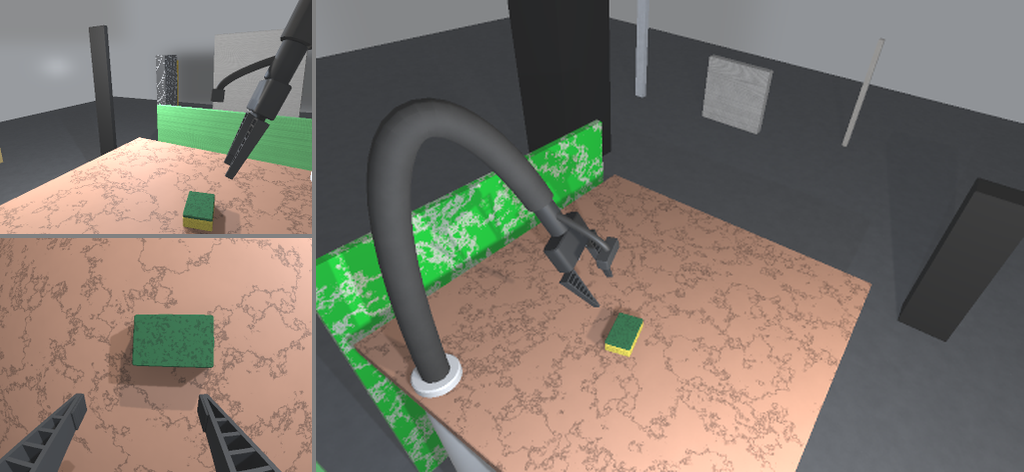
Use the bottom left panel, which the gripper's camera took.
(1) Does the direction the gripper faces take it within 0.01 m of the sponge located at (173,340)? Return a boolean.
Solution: False
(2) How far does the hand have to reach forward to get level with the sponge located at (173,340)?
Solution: The remaining forward travel before the fingers are even with the sponge located at (173,340) is 101 mm.
